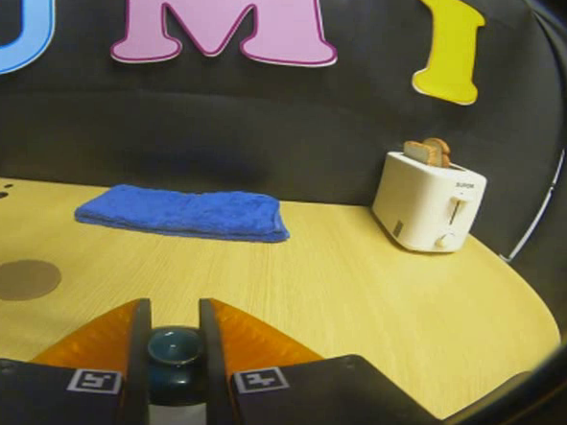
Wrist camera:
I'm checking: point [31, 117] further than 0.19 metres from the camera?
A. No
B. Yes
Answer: B
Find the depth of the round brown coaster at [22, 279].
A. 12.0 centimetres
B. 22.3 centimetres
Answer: B
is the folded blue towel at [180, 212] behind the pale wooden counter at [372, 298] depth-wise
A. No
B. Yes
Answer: B
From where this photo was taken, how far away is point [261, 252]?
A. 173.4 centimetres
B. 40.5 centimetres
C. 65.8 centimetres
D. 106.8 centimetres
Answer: B
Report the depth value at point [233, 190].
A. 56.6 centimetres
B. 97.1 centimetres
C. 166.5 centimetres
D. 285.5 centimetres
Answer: A
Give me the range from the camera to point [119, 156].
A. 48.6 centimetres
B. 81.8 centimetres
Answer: A
